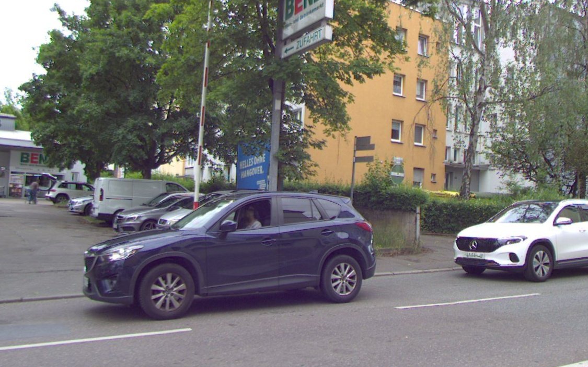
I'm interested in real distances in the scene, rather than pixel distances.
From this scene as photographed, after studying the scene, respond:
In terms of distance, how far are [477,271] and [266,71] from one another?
6.61 metres

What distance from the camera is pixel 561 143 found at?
817 inches

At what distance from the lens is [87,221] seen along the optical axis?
2164 cm

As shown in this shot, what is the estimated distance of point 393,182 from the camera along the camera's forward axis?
51.3 ft

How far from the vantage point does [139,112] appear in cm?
1984

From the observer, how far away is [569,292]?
8605 millimetres

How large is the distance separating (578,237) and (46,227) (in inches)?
617

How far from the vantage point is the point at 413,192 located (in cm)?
1445

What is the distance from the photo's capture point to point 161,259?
21.8 ft

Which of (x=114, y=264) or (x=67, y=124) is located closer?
(x=114, y=264)

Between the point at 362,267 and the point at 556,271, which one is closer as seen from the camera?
the point at 362,267

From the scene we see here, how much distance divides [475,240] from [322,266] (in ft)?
14.0

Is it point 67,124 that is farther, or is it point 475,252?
point 67,124

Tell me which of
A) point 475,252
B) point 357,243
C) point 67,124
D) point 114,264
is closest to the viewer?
point 114,264

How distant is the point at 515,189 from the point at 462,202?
3.44 metres

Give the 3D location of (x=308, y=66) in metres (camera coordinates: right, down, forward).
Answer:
(0.34, -2.60, 11.78)

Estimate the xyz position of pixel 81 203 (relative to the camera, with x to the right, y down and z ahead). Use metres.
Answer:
(-10.77, 0.98, 25.94)

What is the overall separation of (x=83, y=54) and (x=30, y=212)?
781 centimetres

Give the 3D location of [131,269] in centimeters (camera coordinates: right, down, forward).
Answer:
(-205, 104, 647)

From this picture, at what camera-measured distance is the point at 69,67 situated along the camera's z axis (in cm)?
2308

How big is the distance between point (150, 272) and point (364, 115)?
2468 centimetres

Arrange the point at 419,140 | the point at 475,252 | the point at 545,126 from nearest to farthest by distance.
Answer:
the point at 475,252 → the point at 545,126 → the point at 419,140

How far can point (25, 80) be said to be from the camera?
21709 mm
